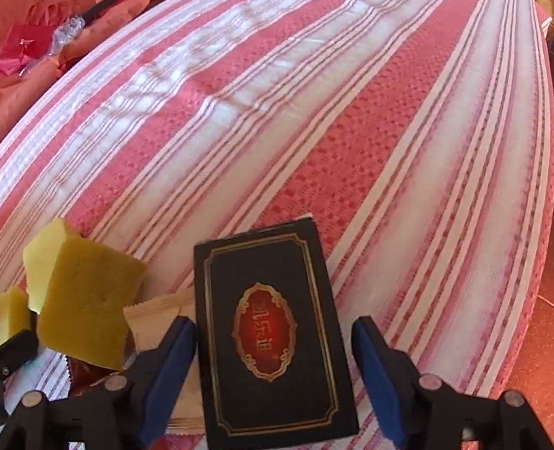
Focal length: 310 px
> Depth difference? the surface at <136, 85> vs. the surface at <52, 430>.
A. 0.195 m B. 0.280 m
B. 0.280 m
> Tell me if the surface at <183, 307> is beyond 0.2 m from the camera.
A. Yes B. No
B. No
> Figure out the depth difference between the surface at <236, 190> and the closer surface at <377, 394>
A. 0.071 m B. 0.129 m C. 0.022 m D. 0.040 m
B. 0.129 m
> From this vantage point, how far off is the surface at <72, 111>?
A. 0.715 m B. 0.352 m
B. 0.352 m
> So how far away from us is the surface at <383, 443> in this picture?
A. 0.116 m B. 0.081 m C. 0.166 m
A. 0.116 m
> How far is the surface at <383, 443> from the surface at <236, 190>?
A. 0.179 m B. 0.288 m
A. 0.179 m
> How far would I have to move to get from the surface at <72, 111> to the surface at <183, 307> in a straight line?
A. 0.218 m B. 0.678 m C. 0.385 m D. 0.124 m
C. 0.385 m
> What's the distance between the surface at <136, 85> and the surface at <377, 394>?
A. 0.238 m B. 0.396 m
B. 0.396 m
